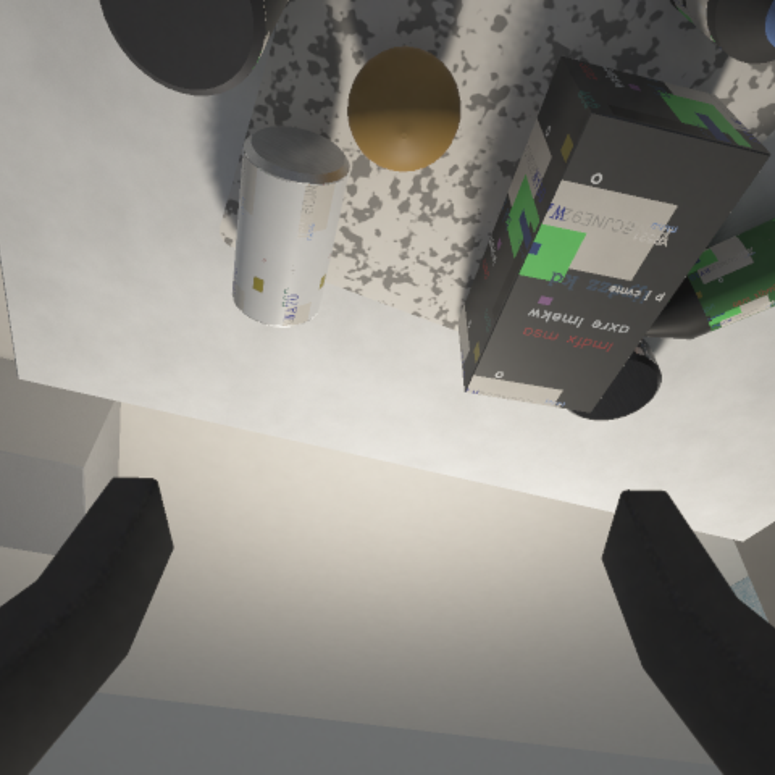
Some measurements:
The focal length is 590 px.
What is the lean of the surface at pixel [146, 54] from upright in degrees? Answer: 89
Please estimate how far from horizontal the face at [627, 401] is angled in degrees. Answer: 0
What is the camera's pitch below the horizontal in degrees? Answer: 44
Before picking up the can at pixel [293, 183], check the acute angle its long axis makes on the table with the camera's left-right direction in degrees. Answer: 76
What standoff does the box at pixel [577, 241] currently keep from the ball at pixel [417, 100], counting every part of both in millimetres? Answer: 54
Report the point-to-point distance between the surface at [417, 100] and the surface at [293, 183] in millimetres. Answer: 85
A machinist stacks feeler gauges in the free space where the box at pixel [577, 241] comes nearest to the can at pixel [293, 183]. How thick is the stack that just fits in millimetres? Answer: 113
